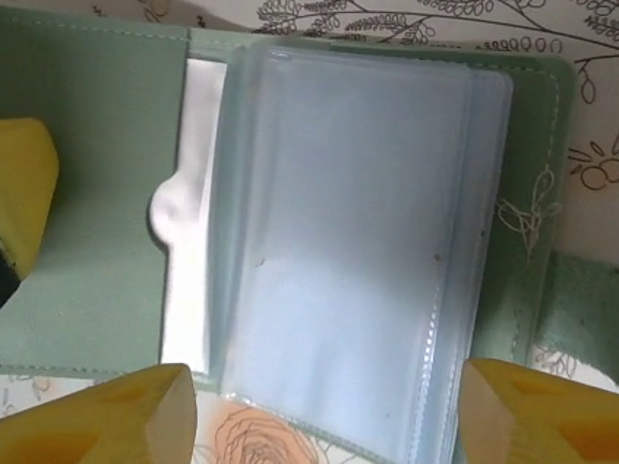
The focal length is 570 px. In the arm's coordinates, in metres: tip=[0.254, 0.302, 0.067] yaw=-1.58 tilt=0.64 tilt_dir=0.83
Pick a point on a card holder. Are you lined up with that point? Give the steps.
Card holder: at (84, 155)
Going straight down, the gripper lands at: (427, 310)
Offset right in the image ≈ -0.092 m
Offset up in the image ≈ 0.038 m
Image right, in the arm's axes = (cos(yaw), sin(yaw)) = (cos(-1.58), sin(-1.58)) = (-0.009, -1.000)
Image up, in the arm's axes = (-sin(yaw), cos(yaw)) = (1.000, -0.009)
Move = offset right · image right + offset up · image up = -0.092 · (-0.009, -1.000) + 0.038 · (1.000, -0.009) = (0.039, 0.092) m
Goal = tip + move = (0.254, 0.302) + (0.039, 0.092) = (0.293, 0.394) m
Distance to move = √(0.039² + 0.092²) = 0.100 m
Lined up (within 0.02 m)? 0.100 ≥ 0.02, so no
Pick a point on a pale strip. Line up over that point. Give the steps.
Pale strip: at (192, 212)
Going straight down, the gripper lands at: (427, 310)
Offset right in the image ≈ -0.067 m
Offset up in the image ≈ 0.021 m
Image right, in the arm's axes = (cos(yaw), sin(yaw)) = (cos(-1.58), sin(-1.58)) = (-0.009, -1.000)
Image up, in the arm's axes = (-sin(yaw), cos(yaw)) = (1.000, -0.009)
Move = offset right · image right + offset up · image up = -0.067 · (-0.009, -1.000) + 0.021 · (1.000, -0.009) = (0.022, 0.067) m
Goal = tip + move = (0.254, 0.302) + (0.022, 0.067) = (0.276, 0.369) m
Distance to move = √(0.022² + 0.067²) = 0.071 m
Lined up to begin with (within 0.02 m)? 0.071 ≥ 0.02, so no
